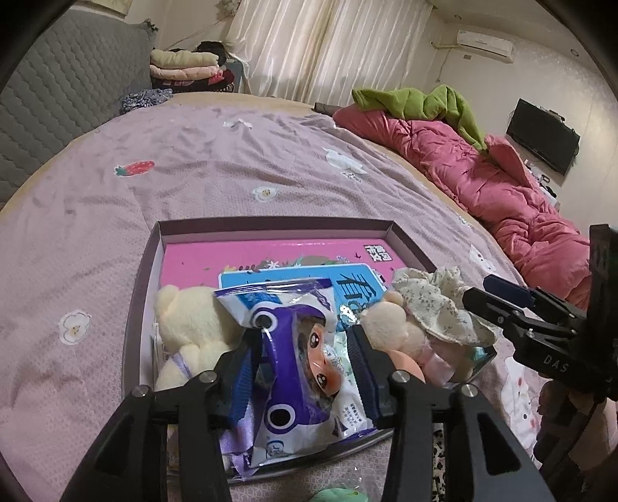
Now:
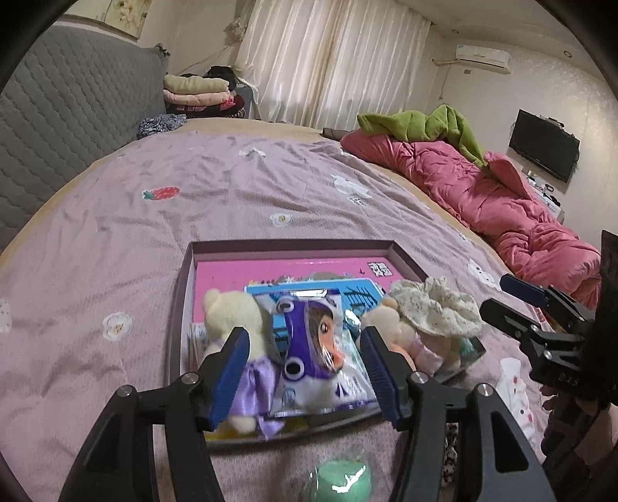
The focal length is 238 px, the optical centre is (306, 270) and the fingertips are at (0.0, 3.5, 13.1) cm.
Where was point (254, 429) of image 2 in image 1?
[229, 469]
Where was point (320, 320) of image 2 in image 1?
[309, 332]
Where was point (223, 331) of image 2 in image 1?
[182, 343]
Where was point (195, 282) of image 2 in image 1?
[162, 270]
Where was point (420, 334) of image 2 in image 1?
[429, 339]
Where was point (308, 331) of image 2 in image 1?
[296, 352]
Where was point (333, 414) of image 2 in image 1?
[328, 450]
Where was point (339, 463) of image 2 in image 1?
[333, 490]
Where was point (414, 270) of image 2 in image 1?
[417, 255]
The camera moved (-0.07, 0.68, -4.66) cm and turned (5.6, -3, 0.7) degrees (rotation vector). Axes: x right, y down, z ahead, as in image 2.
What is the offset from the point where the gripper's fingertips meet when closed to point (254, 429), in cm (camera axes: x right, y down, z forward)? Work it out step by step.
Match in image 1: (229, 469)
Lens distortion: too large to triangulate
Depth by eye ~ 11.9 cm
Right of the camera ~ -3.2 cm
Down from the camera ~ 9.8 cm
Offset = (right, down, depth) - fingertips = (-3.2, 9.8, 11.9) - (0.0, 3.5, 13.1) = (-3.2, 6.3, -1.2) cm
Between the fingers? no
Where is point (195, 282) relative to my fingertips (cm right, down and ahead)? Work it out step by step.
Match in image 1: (162, 270)
Lens distortion: too large to triangulate
Depth by eye ~ 24.8 cm
Right of the camera ~ -12.6 cm
Down from the camera ~ 1.4 cm
Offset = (right, down, depth) - fingertips = (-12.6, 1.4, 24.8) - (0.0, 3.5, 13.1) = (-12.6, -2.1, 11.7) cm
Between the fingers? no
